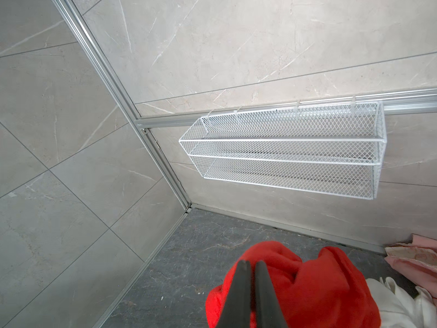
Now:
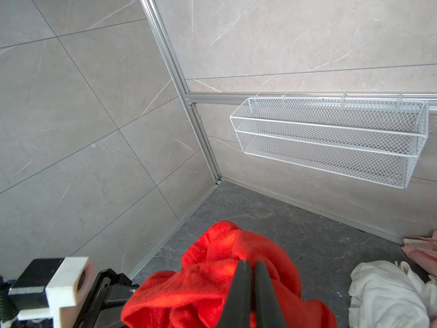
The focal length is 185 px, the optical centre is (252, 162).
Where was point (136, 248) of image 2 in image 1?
[88, 309]
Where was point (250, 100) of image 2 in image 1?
[203, 119]
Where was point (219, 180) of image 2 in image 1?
[189, 207]
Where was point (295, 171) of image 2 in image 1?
[265, 189]
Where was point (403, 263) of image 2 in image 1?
[388, 279]
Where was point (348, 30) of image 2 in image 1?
[289, 35]
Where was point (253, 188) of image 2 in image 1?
[226, 212]
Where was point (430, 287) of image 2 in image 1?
[420, 303]
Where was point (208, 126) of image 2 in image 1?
[167, 152]
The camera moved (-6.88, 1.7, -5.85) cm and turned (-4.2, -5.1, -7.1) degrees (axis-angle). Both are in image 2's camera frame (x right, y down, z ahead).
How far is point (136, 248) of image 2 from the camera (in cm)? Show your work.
In image 1: (88, 309)
Lens distortion: small, but non-square pixels can throw off triangulation
Depth by eye ≈ 75.0 cm
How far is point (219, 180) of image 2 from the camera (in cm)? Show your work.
In image 1: (189, 207)
Lens distortion: small
Without the rotation = (189, 207) rotated by (4.2, 5.1, 7.1) degrees = (204, 185)
Parallax in x = 204 - 219 = -15 px
Pixels from centre = 204 - 252 = -48 px
Depth = (focal length * move right - pixels from centre * move ahead) / parallax = (185 * (-6.88) - (-48) * (-5.85)) / (-15) = (-1272.8 - 280.8) / (-15) = -1553.6 / (-15) = 103.6 cm
